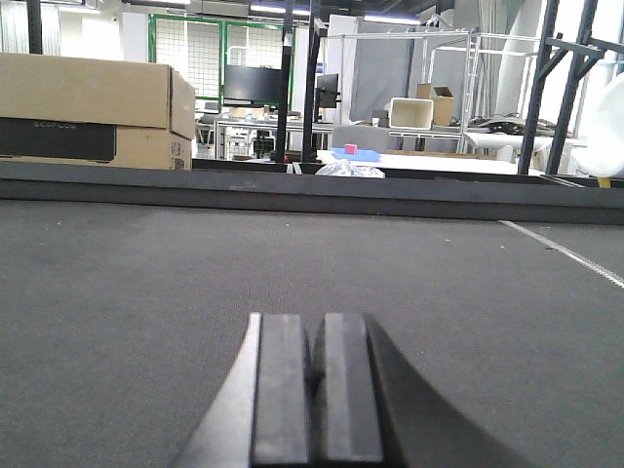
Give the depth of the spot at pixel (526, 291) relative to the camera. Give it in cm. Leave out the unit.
69.1
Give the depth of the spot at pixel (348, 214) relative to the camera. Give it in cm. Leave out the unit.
110.0
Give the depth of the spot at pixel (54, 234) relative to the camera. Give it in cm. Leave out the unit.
82.1
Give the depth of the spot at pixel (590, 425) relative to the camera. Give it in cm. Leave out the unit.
40.0
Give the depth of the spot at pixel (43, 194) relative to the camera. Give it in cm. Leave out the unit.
104.2
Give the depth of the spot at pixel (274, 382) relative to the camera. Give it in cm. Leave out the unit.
9.0
